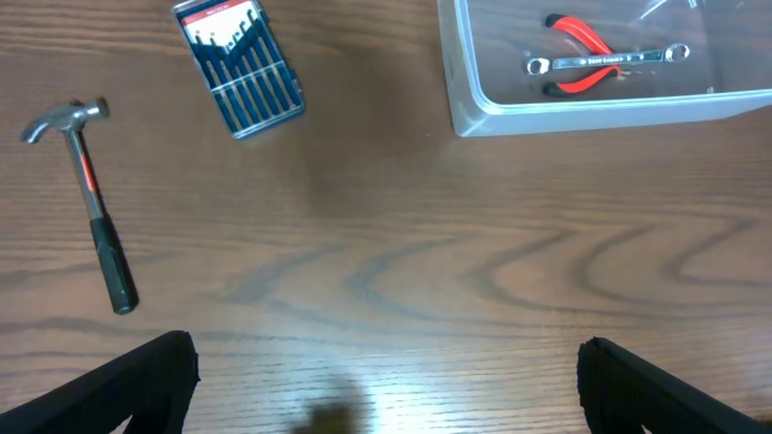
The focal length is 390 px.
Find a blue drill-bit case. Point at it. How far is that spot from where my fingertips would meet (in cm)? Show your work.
Where the fingertips would meet: pixel (384, 356), depth ~ 9.5 cm
Blue drill-bit case: pixel (250, 78), depth ~ 34.6 cm
Ahead = object depth - fingertip depth = 34.6 - 9.5 = 25.1 cm
Right of the fingertips ~ -12.2 cm
Down from the fingertips ~ -15.6 cm
Straight-line distance = sqrt(ahead**2 + right**2 + down**2) = sqrt(25.1**2 + (-12.2)**2 + (-15.6)**2) = 32.0 cm
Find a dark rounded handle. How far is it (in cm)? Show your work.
Location: (124, 299)
Edges: (101, 218), (128, 312)
Apparent size = sqrt((128 - 101)**2 + (312 - 218)**2) = 98 px
Actual size ~ 8.2 cm
Depth = focal length * actual size / apparent size = 390 * 8.2 / 98 = 32.6 cm
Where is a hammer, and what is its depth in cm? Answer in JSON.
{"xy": [68, 116], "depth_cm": 33.1}
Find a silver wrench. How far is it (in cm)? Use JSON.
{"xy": [671, 54], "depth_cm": 40.2}
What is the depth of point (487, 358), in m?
0.351
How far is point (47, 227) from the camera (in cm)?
32.4
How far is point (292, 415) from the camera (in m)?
0.328
